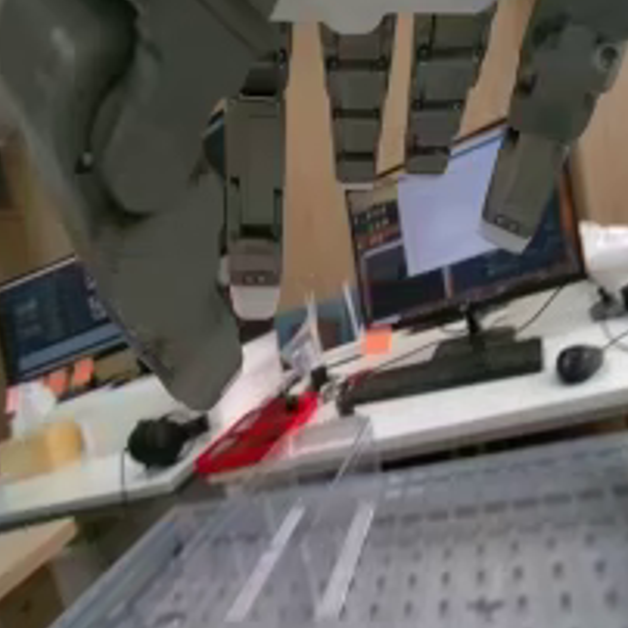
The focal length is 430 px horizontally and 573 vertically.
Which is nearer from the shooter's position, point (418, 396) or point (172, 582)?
point (172, 582)

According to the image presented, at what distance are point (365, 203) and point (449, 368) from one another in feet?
1.44

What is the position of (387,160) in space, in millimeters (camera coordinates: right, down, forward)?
(479, -758, 2781)

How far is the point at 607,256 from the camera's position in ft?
3.17

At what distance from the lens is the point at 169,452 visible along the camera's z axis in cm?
104.4

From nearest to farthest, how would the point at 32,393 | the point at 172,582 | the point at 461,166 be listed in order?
the point at 172,582 → the point at 461,166 → the point at 32,393

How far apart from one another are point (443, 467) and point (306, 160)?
106.20 inches

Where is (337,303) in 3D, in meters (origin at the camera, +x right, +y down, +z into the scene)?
(0.159, -0.054, 2.883)

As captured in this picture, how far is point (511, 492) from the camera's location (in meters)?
0.37

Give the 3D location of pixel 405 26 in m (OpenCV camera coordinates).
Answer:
(0.577, -1.362, 2.663)

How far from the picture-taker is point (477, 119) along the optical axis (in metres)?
2.57

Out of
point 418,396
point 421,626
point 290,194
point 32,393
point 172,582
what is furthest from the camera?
point 290,194

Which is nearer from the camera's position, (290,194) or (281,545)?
(281,545)

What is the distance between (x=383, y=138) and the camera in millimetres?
2775

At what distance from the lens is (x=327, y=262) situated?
297.8cm

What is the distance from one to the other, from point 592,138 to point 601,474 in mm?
2425

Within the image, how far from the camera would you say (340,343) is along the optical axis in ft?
8.60

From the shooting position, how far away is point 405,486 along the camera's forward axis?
440mm

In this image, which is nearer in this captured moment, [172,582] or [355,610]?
[355,610]

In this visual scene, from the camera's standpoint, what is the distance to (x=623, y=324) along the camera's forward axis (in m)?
0.88

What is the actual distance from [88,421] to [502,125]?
1452mm

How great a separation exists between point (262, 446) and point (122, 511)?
0.40 meters

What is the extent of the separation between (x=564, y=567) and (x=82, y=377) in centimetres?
189.1
